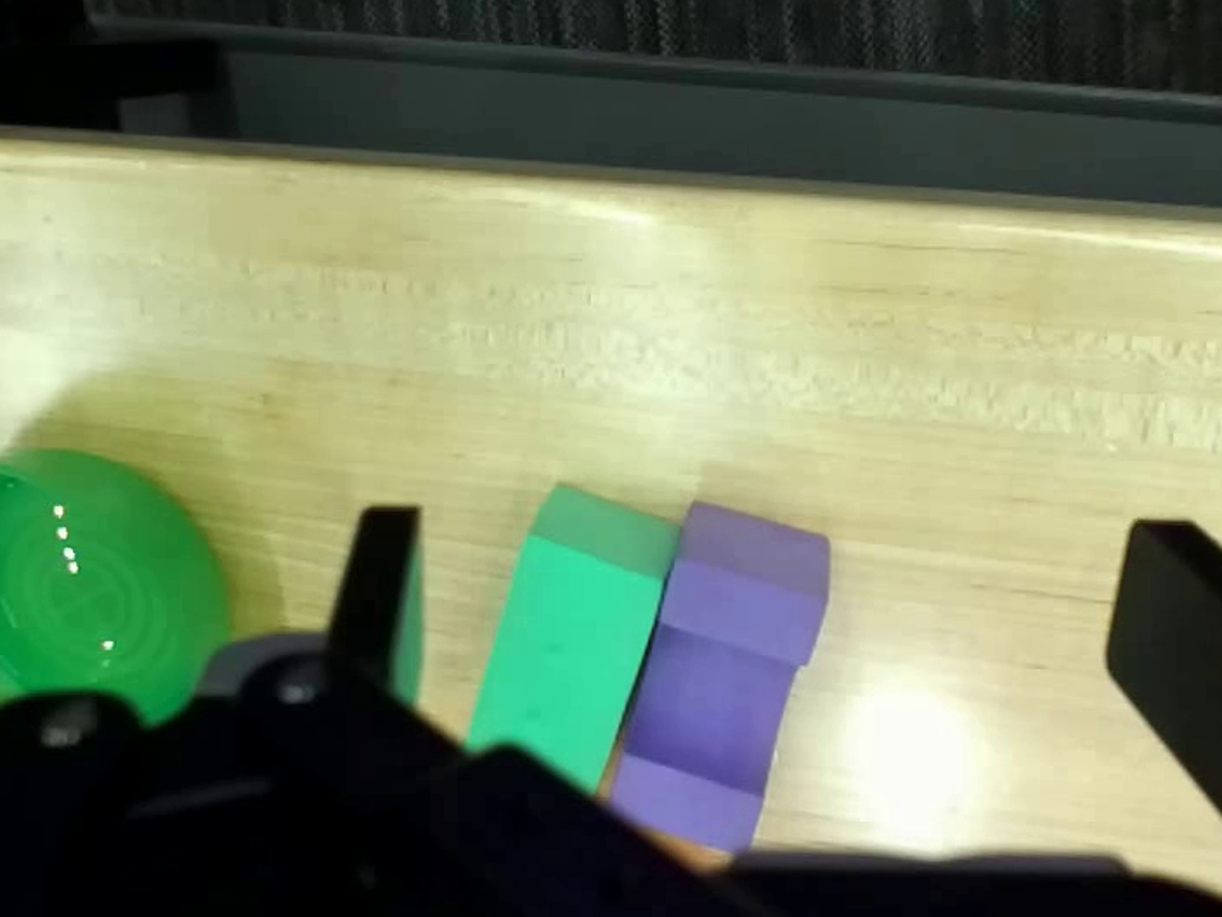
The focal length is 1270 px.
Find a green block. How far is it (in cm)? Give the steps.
Position in the image: (565, 645)
Endpoints: (502, 612), (642, 658)
Apparent size = √((642 − 502)² + (658 − 612)²) = 147 px
Physical size ≈ 3.6 cm
Distance = focal length × physical size ÷ apparent size = 1270 × 3.6 ÷ 147 = 31.1 cm
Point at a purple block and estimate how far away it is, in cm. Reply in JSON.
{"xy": [725, 626], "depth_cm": 30.6}
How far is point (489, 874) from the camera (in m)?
0.083
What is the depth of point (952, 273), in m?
0.304
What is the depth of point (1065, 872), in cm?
9.4
